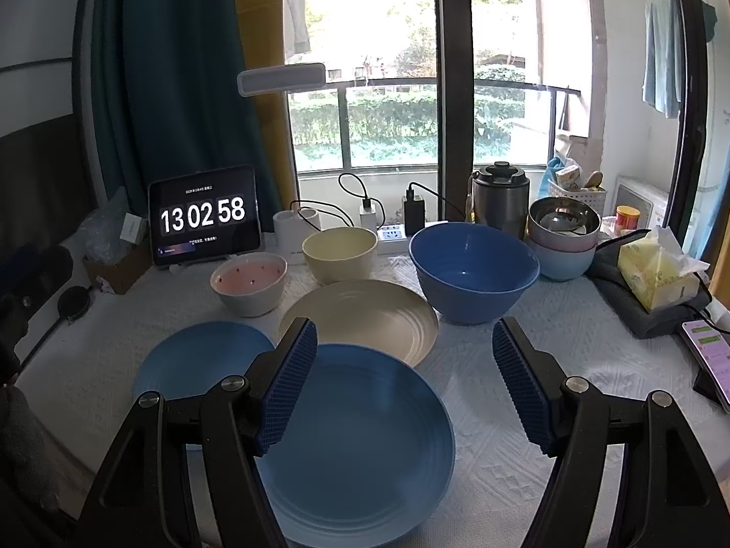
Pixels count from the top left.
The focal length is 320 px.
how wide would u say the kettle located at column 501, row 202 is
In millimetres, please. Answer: ~95 mm
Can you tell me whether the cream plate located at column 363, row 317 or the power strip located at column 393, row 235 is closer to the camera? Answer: The cream plate
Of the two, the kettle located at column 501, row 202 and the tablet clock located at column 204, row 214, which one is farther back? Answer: The tablet clock
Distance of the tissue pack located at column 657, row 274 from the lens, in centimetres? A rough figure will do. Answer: ~32 cm
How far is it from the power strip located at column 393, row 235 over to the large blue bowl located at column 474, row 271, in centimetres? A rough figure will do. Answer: ~19 cm
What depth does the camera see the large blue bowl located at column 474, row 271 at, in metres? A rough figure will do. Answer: ~0.45 m
